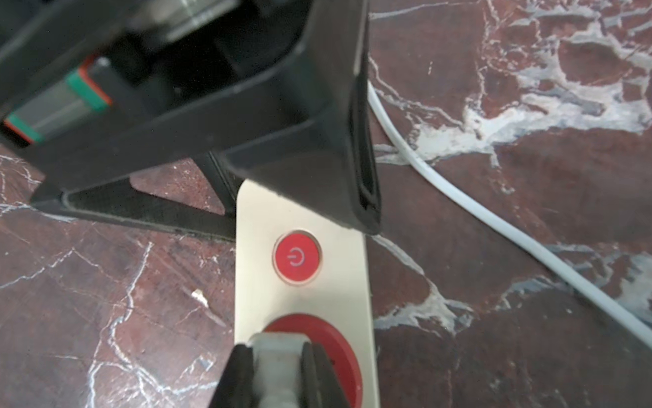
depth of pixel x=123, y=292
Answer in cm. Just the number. 14.7
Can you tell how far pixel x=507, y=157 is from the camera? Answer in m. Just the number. 0.156
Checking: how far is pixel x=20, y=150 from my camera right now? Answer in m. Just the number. 0.061
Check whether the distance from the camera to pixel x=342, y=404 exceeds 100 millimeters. no
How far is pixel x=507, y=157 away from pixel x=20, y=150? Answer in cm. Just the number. 16.9
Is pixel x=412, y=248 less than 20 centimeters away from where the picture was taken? yes
